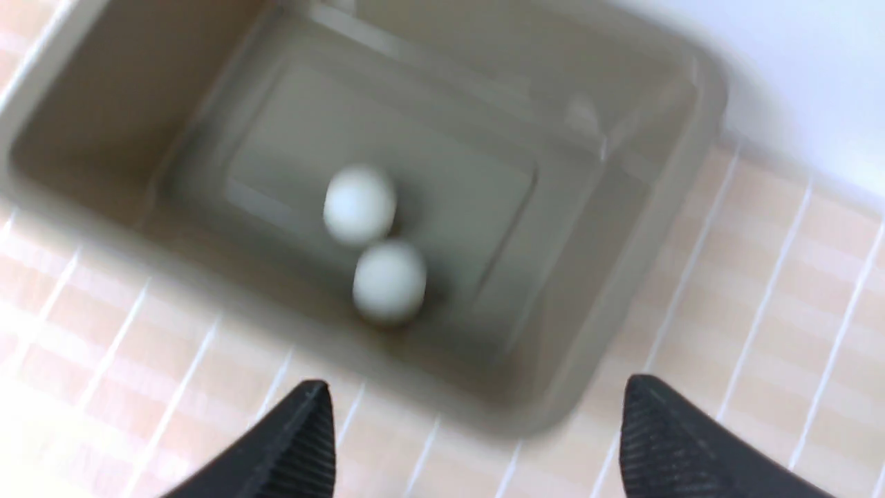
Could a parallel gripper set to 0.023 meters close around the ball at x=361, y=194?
nope
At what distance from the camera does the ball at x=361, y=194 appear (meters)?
0.338 meters
